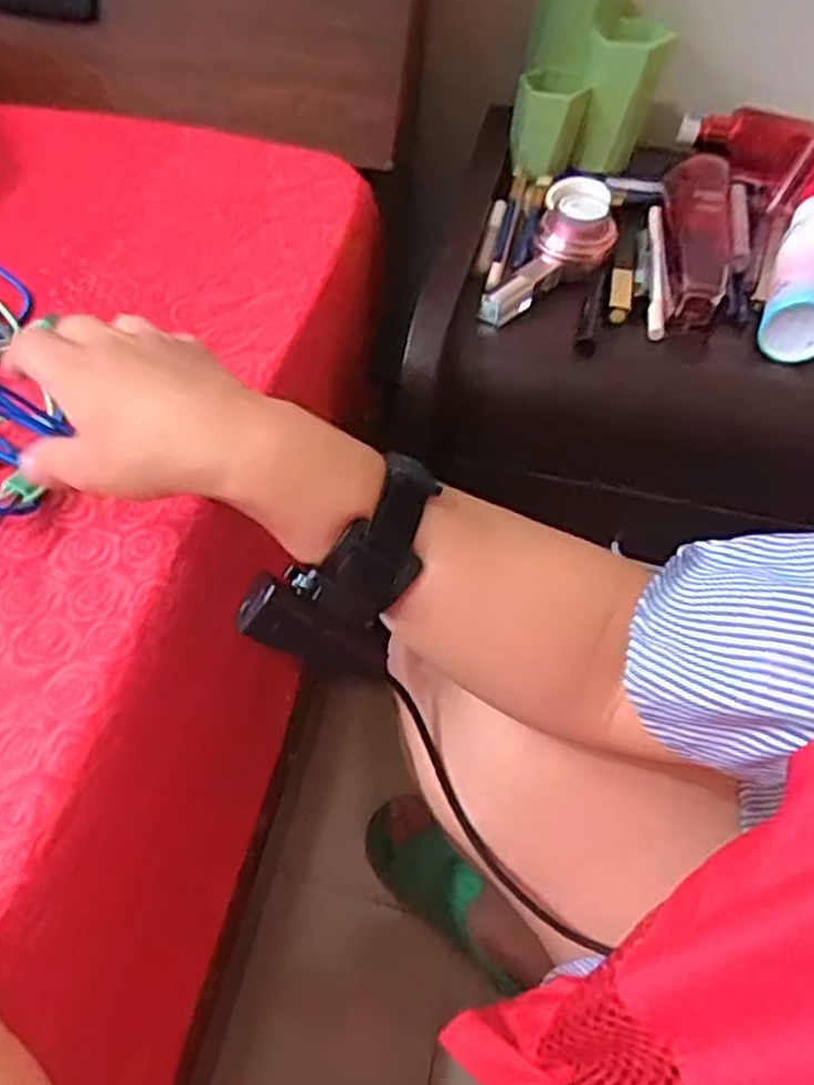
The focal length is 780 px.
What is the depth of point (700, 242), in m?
0.556
